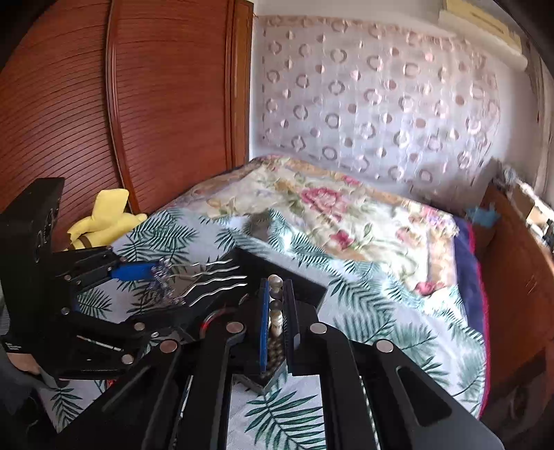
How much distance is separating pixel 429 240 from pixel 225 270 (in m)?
0.989

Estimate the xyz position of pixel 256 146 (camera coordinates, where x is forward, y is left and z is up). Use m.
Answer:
(2.229, 0.214, 0.969)

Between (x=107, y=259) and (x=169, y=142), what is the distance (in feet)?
3.023

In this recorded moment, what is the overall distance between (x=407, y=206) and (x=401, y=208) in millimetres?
55

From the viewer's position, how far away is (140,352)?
0.100 meters

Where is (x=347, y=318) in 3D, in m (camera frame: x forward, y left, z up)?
(0.250, -0.092, -0.110)

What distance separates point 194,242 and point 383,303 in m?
0.322

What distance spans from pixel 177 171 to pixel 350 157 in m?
1.509

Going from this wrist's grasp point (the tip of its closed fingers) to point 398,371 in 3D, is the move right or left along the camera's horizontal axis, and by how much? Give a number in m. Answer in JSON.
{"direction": "right", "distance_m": 0.042}

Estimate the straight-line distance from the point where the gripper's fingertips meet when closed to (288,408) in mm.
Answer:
146

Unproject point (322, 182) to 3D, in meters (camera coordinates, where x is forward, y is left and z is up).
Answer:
(1.204, -0.270, 0.297)

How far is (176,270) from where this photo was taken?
1.002 feet

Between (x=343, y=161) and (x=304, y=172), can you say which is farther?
(x=343, y=161)

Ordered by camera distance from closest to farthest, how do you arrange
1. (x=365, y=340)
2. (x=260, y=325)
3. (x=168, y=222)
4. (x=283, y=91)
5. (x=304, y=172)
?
(x=260, y=325) < (x=365, y=340) < (x=168, y=222) < (x=304, y=172) < (x=283, y=91)

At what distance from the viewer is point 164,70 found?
0.642m

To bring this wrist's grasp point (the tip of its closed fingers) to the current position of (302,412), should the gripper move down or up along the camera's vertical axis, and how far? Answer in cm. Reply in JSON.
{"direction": "down", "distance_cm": 14.5}

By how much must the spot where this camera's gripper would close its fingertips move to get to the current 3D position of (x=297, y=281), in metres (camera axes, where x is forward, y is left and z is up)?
(0.105, -0.023, -0.017)

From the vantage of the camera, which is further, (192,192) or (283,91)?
(283,91)

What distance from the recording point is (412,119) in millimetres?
1316

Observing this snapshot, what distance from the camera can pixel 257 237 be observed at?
0.726 meters

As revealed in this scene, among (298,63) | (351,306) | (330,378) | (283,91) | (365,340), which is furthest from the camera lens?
(283,91)

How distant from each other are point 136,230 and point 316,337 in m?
0.432

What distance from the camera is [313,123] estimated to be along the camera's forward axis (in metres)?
1.799

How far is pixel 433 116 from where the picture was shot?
3.915 ft

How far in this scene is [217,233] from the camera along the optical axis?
1.242 ft

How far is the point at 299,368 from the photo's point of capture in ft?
0.222

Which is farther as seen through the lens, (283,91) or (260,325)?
(283,91)
